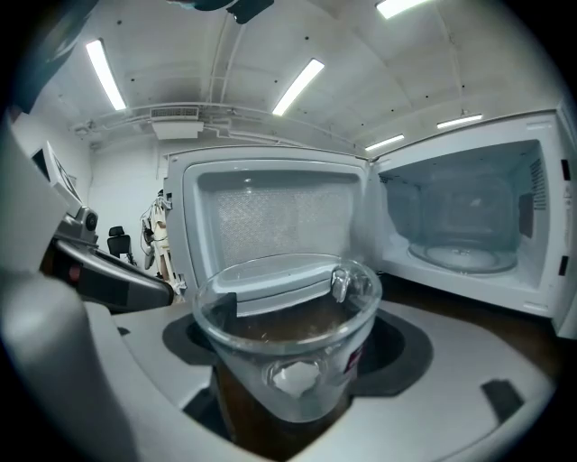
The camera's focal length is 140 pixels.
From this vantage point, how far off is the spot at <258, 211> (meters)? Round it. 0.19 meters
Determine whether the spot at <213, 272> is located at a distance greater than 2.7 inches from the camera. yes
